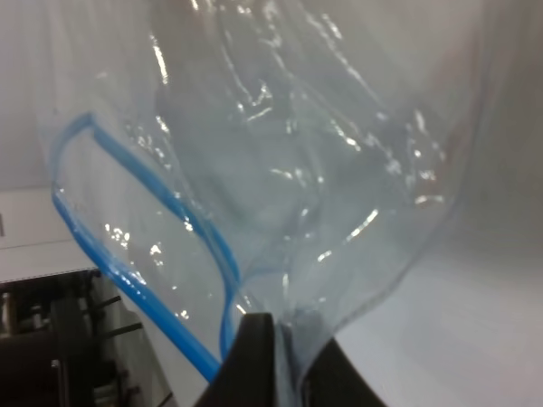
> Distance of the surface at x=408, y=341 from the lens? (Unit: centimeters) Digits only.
10.0
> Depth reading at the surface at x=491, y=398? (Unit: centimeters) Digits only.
13.9
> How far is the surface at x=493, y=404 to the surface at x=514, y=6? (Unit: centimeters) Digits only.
9.6
